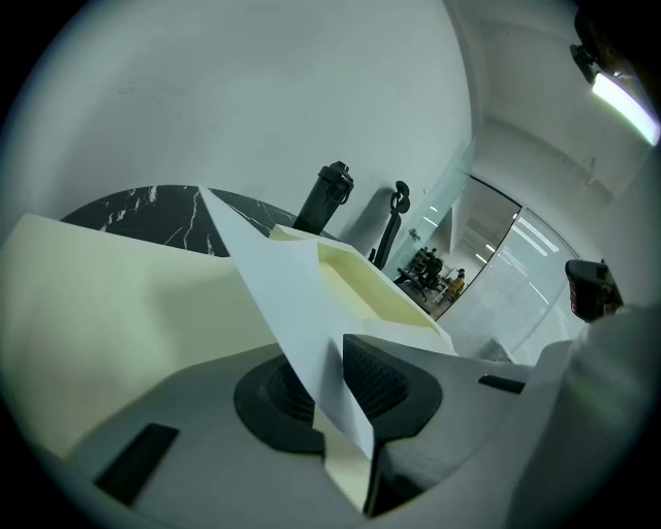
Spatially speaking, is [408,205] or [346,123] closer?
[346,123]

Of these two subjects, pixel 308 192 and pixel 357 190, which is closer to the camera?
pixel 308 192

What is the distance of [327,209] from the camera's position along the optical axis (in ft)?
1.224

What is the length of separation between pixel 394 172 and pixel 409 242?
91.7cm

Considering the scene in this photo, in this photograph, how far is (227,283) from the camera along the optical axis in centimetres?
16.5

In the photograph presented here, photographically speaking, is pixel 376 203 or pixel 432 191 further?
pixel 432 191

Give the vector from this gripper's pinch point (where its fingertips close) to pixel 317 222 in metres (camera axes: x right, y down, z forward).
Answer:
(-0.042, -0.156, 0.281)

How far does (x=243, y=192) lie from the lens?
0.558m

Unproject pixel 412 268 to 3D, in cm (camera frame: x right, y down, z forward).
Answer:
(232.4, 15.5, 411.4)

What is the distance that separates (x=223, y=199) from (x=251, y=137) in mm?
304

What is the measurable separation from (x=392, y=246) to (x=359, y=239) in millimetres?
578

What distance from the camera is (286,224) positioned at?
45.9 centimetres

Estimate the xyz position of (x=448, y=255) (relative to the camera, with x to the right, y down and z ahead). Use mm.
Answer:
(3071, -181, 3482)

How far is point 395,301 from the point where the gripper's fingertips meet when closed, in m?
0.237

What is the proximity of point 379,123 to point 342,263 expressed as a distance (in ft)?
2.771

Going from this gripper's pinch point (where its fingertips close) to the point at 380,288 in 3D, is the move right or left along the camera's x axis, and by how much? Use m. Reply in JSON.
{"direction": "right", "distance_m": 0.101}

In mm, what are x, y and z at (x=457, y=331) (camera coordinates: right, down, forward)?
(1749, 950, 1703)

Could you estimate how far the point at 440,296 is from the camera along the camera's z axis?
12.091 ft

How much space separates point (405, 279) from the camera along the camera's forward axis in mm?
1345

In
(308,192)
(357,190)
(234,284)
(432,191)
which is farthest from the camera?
(432,191)

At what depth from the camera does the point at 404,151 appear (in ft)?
2.863

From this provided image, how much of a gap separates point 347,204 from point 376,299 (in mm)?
750

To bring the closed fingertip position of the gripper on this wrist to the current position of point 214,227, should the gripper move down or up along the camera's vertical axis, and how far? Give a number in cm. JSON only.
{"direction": "up", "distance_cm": 11.6}

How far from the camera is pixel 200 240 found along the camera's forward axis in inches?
7.62

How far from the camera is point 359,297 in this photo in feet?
1.119

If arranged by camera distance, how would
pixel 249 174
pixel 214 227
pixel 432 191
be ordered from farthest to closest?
pixel 432 191 → pixel 249 174 → pixel 214 227

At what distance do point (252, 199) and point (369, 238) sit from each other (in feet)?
3.398
